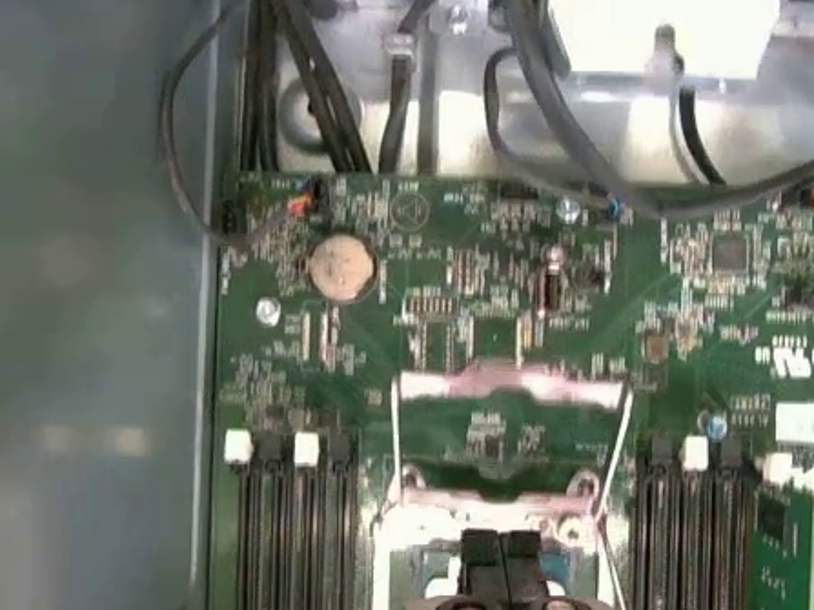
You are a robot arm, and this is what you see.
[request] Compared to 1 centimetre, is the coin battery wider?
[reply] yes
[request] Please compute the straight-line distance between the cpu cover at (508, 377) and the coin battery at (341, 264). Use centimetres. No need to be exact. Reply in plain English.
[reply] Straight line: 6 centimetres.
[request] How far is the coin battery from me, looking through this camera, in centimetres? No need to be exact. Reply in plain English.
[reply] About 22 centimetres from the camera.
